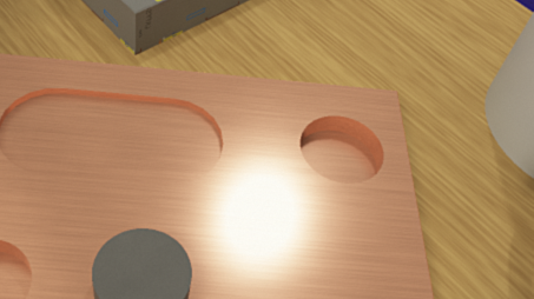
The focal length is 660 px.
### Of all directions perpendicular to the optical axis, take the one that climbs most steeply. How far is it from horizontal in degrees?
38°

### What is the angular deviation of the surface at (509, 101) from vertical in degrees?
2°

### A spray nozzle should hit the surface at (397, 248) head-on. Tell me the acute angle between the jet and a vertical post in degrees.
0°

